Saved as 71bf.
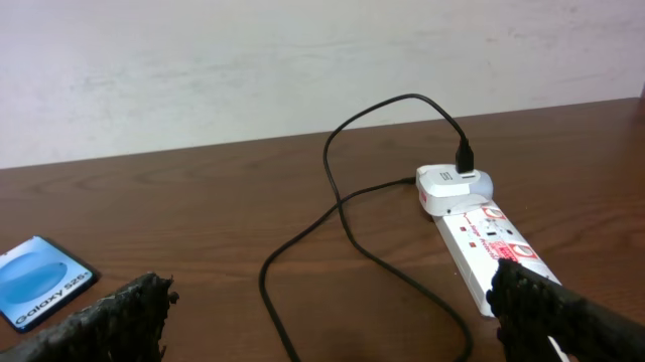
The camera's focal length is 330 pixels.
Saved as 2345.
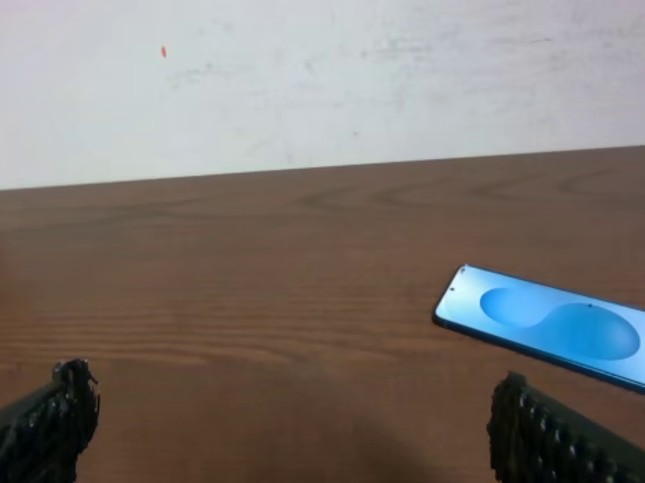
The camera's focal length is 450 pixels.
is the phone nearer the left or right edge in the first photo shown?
Left
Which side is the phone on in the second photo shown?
Right
